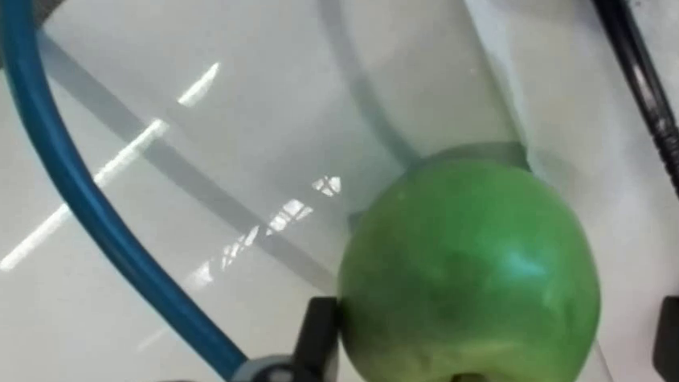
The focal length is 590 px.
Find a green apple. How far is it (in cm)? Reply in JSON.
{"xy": [468, 286], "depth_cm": 13.7}
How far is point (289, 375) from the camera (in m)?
0.114
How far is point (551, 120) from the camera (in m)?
0.167
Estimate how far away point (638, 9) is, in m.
0.145
